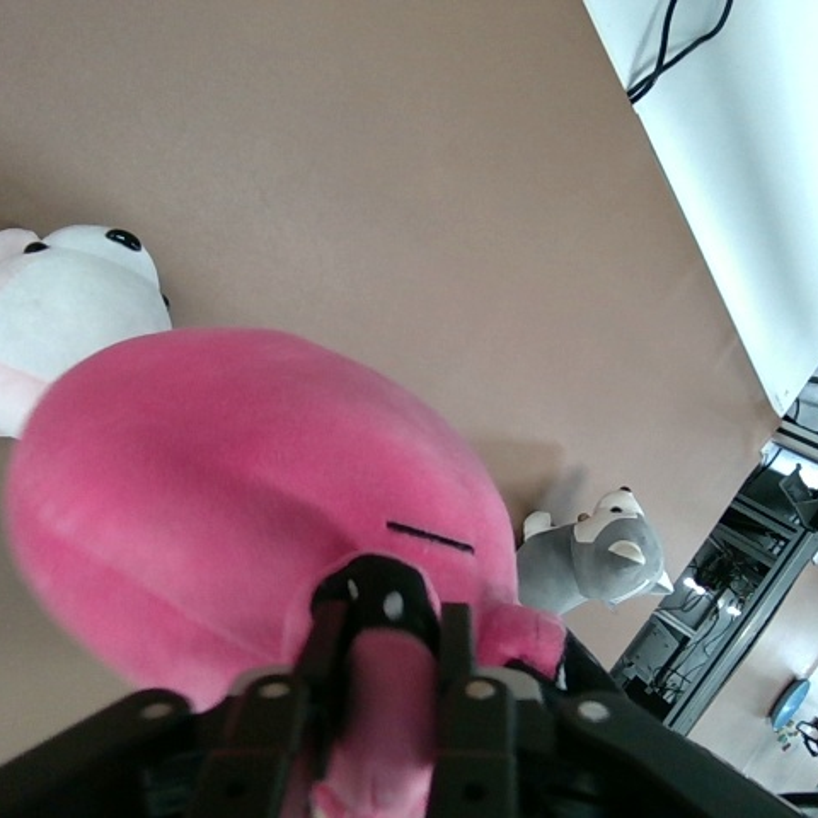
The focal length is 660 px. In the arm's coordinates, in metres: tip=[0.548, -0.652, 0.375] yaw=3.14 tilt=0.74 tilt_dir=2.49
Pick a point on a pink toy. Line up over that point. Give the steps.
Pink toy: at (201, 472)
Where the gripper would land: (80, 295)
Gap right in the picture ≈ -0.022 m (measured parallel to the ground, though from here the point appears right of the landing spot)
Gap up in the picture ≈ 0.038 m (measured parallel to the ground, though from here the point appears below the landing spot)
Picture right, in the arm's axes = (cos(yaw), sin(yaw)) = (cos(3.14), sin(3.14)) = (-1.000, 0.002)
Picture up, in the arm's axes = (-sin(yaw), cos(yaw)) = (-0.002, -1.000)
Move = gap right * picture right + gap up * picture up = -0.022 * (-1.000, 0.002) + 0.038 * (-0.002, -1.000) = (0.022, -0.038) m
Target = tip + move = (0.548, -0.652) + (0.022, -0.038) = (0.570, -0.690) m
Length of the move = sqrt(0.022^2 + (-0.038)^2) = 0.044 m
Lined up before the move (within 0.02 m)? 0.044 >= 0.02, so no
